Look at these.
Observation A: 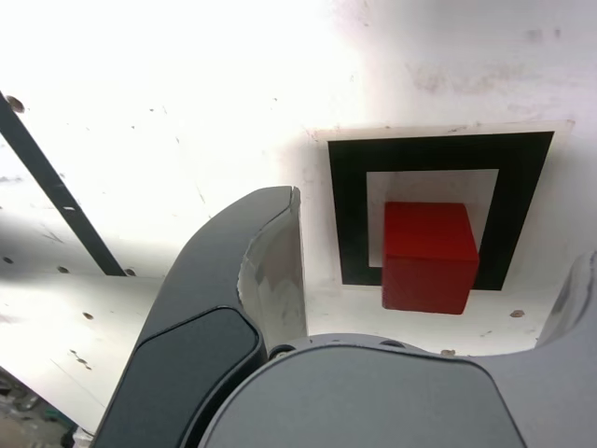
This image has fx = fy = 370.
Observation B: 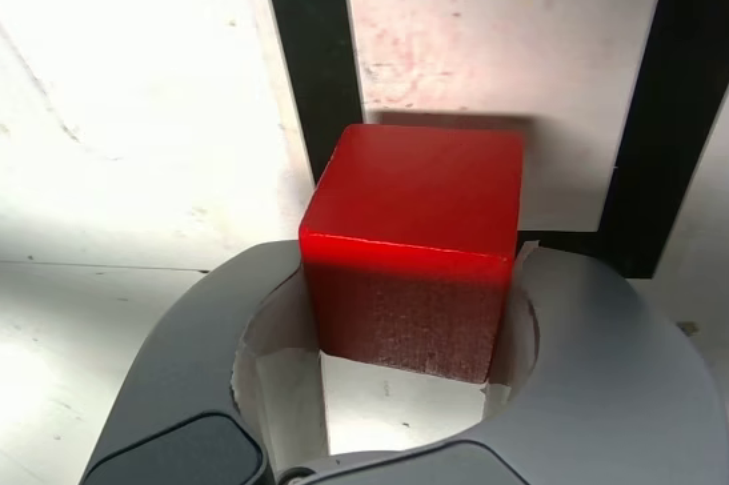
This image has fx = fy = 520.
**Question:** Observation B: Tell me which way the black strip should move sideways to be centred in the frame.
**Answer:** left

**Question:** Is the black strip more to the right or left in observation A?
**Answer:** left

